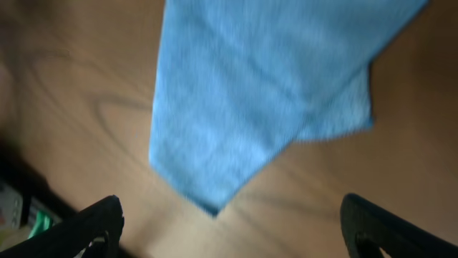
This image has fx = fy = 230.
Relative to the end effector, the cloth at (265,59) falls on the right.
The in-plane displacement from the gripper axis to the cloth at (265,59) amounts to 3.0 cm right and 4.3 cm up.
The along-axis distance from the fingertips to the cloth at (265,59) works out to 12.3 cm.
